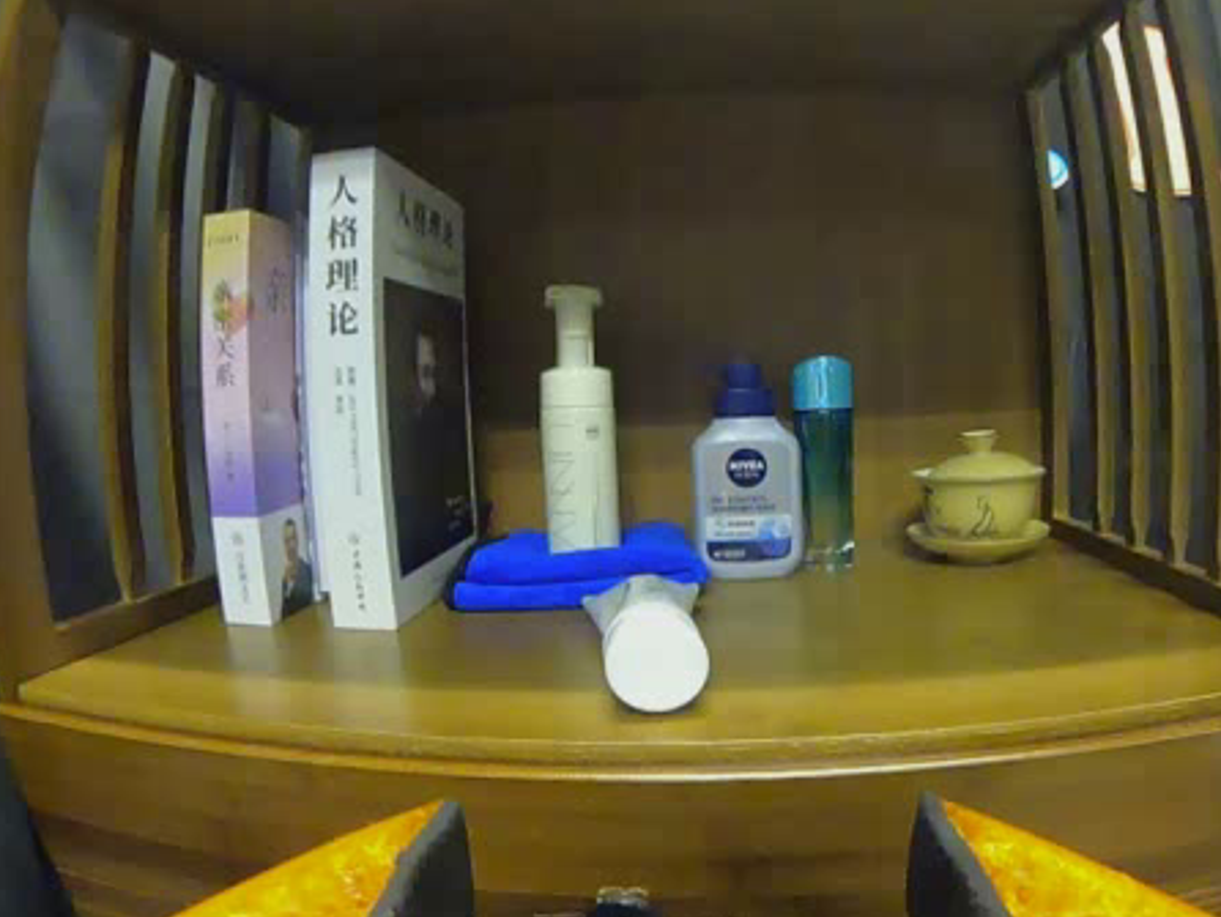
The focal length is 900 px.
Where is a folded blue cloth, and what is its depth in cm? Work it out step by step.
Position in the image: (576, 567)
Edge pixels: (454, 576), (705, 560)
Span in pixels = √((705 - 454)² + (576 - 560)²) = 252 px
Actual span ≈ 13.4 cm
Distance from the camera = focal length × actual span / span in pixels = 900 × 13.4 / 252 = 47.9 cm
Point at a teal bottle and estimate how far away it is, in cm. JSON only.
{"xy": [825, 455], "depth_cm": 52.2}
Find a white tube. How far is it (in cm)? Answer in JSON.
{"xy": [647, 647], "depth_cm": 30.1}
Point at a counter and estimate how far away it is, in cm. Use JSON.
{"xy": [956, 647], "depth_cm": 36.3}
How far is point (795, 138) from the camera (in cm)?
60.1
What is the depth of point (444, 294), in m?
0.521
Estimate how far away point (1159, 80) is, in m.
0.402
